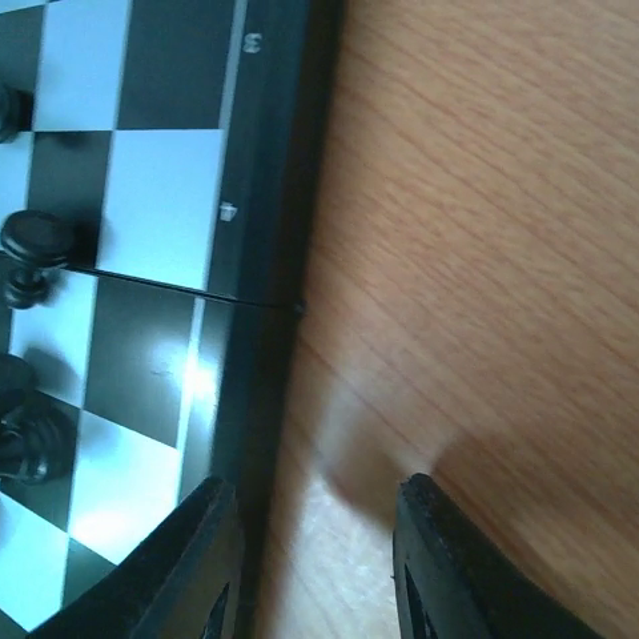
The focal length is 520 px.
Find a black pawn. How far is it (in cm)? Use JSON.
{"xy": [36, 238], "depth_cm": 12.0}
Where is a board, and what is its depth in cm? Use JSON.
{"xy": [172, 143], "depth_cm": 11.1}
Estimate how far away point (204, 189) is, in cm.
10.7
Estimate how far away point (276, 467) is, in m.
0.11
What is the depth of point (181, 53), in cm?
10.9
